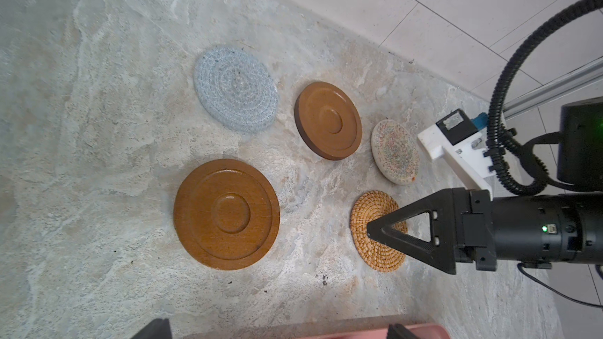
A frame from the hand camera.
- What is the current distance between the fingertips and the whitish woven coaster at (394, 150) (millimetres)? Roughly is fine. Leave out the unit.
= 367
